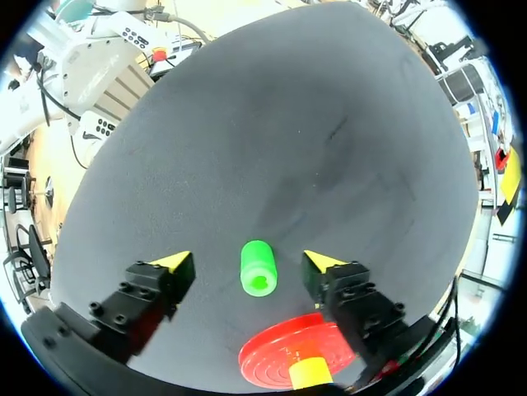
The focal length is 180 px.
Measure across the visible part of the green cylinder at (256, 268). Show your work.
Physical span: about 2.3 cm
Opposite edges: (240, 268), (276, 268)
Apparent span = 276 - 240 = 36 px
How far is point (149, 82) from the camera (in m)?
0.281
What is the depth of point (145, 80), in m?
0.268
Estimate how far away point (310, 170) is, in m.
0.154
